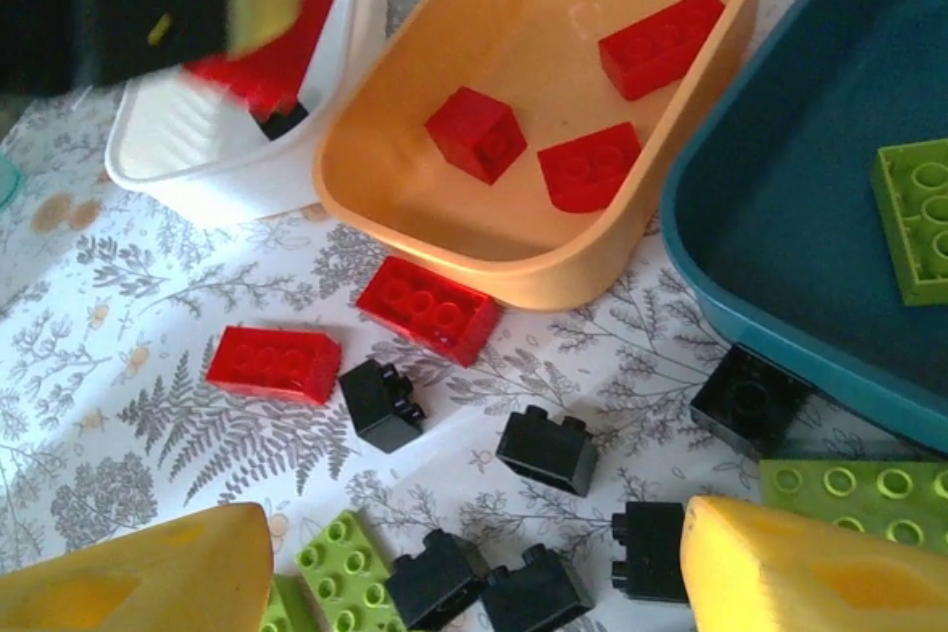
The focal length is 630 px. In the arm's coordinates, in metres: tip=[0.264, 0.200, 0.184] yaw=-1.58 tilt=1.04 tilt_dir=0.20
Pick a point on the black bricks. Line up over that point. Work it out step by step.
Black bricks: at (545, 450)
Going straight down, the gripper lands at: (632, 620)
Error right in the image: about -0.019 m
Error up in the image: about 0.056 m
Image right, in the arm's axes = (cos(yaw), sin(yaw)) = (cos(-1.58), sin(-1.58)) = (-0.009, -1.000)
Image up, in the arm's axes = (-sin(yaw), cos(yaw)) = (1.000, -0.009)
Move = error right * image right + error up * image up = -0.019 * (-0.009, -1.000) + 0.056 * (1.000, -0.009) = (0.056, 0.018) m
Goal = tip + move = (0.264, 0.200) + (0.056, 0.018) = (0.320, 0.218) m
Distance to move = sqrt(0.056^2 + 0.018^2) = 0.059 m
Already lined up (within 0.02 m)? 0.059 >= 0.02, so no
